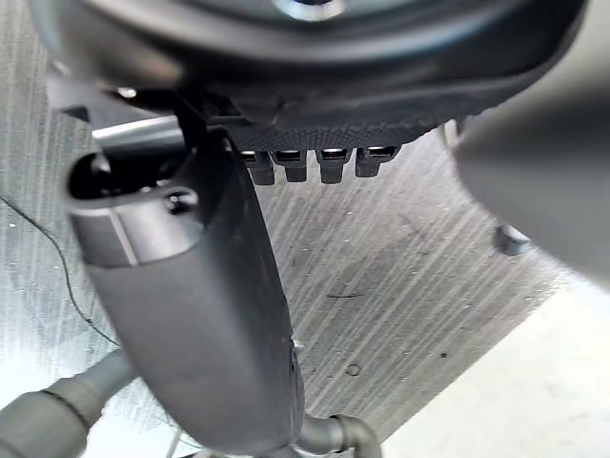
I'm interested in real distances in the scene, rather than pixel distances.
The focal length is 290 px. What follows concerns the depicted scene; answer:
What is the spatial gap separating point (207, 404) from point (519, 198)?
0.405 feet

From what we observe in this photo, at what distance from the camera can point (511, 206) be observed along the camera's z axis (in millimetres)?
116

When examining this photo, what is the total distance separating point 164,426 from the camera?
953 mm

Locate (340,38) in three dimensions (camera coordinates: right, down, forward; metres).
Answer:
(0.004, -0.028, 0.042)

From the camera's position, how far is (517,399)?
1.866 ft

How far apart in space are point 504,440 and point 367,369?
33.5cm

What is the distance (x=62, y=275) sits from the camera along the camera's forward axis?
852 mm

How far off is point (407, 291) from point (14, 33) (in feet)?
3.532

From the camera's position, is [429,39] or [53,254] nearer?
[429,39]

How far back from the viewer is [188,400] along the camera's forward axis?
0.061 meters

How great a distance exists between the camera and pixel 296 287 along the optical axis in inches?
29.66

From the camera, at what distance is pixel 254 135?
0.265ft

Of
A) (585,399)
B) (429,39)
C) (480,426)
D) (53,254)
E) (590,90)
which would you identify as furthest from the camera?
(53,254)

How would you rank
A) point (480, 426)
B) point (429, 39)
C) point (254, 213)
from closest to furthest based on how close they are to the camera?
point (429, 39)
point (254, 213)
point (480, 426)

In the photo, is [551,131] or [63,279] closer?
[551,131]

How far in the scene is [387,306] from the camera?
2.376 ft

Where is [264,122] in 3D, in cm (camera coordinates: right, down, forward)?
(-1.0, -2.5, 6.6)

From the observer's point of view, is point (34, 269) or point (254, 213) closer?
point (254, 213)

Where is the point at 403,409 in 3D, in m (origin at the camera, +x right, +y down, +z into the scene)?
(0.266, 0.502, 0.829)

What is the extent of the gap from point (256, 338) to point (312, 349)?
2.665 feet

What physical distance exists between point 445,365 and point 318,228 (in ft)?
1.603

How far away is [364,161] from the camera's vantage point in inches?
4.78
